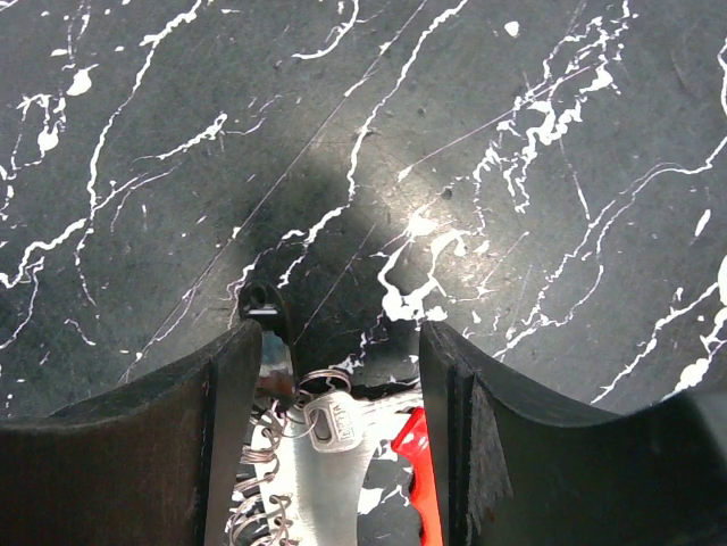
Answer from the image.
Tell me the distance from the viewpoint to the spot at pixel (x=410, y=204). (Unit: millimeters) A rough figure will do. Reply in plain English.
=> Estimated at 160 millimeters.
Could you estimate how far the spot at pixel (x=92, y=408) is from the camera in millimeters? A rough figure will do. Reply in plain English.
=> Its depth is about 73 millimeters.
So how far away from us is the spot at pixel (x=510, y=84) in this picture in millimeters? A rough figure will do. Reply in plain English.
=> I'd estimate 155 millimeters.
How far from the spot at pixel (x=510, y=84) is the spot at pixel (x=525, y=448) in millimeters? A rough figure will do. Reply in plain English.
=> I get 134 millimeters.
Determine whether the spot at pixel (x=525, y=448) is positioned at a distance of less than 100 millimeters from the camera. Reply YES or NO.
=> YES
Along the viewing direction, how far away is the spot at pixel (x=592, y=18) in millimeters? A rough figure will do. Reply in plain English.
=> The camera is 153 millimeters from the spot at pixel (x=592, y=18).
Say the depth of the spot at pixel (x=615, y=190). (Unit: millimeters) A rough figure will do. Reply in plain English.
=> Maybe 164 millimeters.
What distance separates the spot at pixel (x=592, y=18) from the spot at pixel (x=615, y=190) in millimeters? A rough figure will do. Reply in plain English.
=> It's about 60 millimeters.
